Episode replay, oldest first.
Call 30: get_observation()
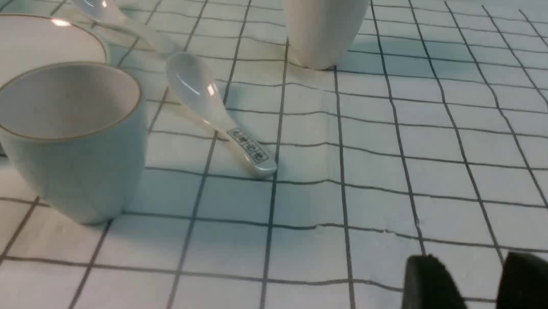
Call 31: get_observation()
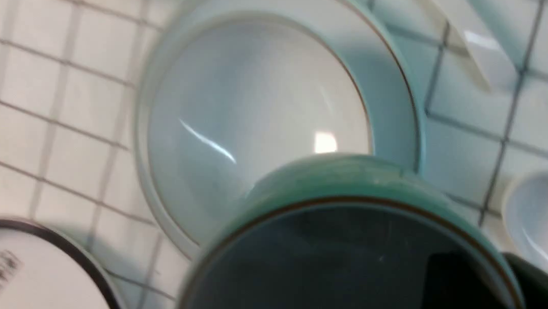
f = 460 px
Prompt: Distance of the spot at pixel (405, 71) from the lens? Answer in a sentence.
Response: The distance from the camera to the spot at pixel (405, 71) is 25.9cm.

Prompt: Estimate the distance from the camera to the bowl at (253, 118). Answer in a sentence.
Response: The picture puts the bowl at (253, 118) at a depth of 28.4cm.

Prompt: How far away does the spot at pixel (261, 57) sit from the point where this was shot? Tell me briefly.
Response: The depth at the spot at pixel (261, 57) is 26.7cm.

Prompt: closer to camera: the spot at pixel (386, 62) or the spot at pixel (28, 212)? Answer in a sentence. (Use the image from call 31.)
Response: Of the spot at pixel (386, 62) and the spot at pixel (28, 212), the camera is closer to the spot at pixel (386, 62).

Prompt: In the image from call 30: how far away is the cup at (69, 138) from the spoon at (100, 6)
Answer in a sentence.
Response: Measured in 3D, the distance from the spoon at (100, 6) to the cup at (69, 138) is 31.9cm.

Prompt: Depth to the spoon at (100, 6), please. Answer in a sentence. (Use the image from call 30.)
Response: The distance between the lens and the spoon at (100, 6) is 49.5cm.

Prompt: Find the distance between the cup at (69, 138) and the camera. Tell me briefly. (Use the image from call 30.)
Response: The depth of the cup at (69, 138) is 22.2cm.

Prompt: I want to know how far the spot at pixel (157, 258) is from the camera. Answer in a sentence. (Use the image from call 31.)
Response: The z-distance from the camera to the spot at pixel (157, 258) is 31.0cm.

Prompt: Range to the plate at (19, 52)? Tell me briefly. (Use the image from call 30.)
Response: The plate at (19, 52) is at a depth of 40.4cm.

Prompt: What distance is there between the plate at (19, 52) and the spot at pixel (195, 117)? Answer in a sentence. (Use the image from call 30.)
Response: A string stretched from the plate at (19, 52) to the spot at pixel (195, 117) would measure 16.5cm.

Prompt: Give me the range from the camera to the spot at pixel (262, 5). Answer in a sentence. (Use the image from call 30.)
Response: The distance between the lens and the spot at pixel (262, 5) is 52.9cm.

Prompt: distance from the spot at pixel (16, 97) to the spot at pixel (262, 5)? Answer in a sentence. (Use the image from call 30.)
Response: The segment joining the spot at pixel (16, 97) and the spot at pixel (262, 5) has a length of 32.9cm.

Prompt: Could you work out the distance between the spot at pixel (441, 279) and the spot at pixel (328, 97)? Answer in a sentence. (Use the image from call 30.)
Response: The distance from the spot at pixel (441, 279) to the spot at pixel (328, 97) is 31.8cm.

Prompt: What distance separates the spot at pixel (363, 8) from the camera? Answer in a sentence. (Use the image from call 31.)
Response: From the lens, the spot at pixel (363, 8) is about 26.2cm away.

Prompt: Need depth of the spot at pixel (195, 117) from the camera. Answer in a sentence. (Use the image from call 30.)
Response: The distance from the camera to the spot at pixel (195, 117) is 36.6cm.

